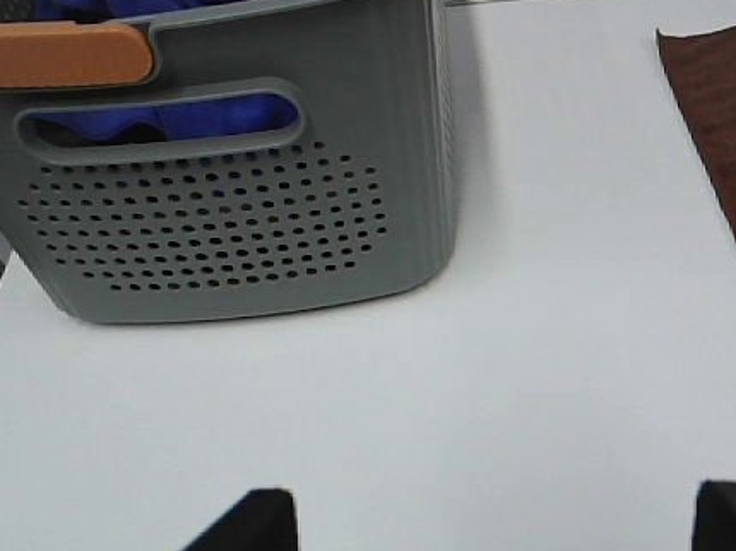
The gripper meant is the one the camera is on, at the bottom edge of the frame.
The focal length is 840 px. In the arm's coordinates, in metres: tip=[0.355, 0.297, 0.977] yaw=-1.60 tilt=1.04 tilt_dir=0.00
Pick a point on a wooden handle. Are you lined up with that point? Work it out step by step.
Wooden handle: at (40, 53)
Where the gripper would land, going straight down: below the picture
Offset right in the picture ≈ -0.180 m
Offset up in the picture ≈ 0.245 m
Picture right, in the arm's axes = (cos(yaw), sin(yaw)) = (cos(-1.60), sin(-1.60)) = (-0.029, -1.000)
Picture up, in the arm's axes = (-sin(yaw), cos(yaw)) = (1.000, -0.029)
Move = offset right * picture right + offset up * picture up = -0.180 * (-0.029, -1.000) + 0.245 * (1.000, -0.029) = (0.250, 0.173) m
Target = tip + move = (0.355, 0.297) + (0.250, 0.173) = (0.605, 0.470) m
Length of the move = sqrt(0.250^2 + 0.173^2) = 0.304 m
Lined up (within 0.02 m)? 0.304 >= 0.02, so no
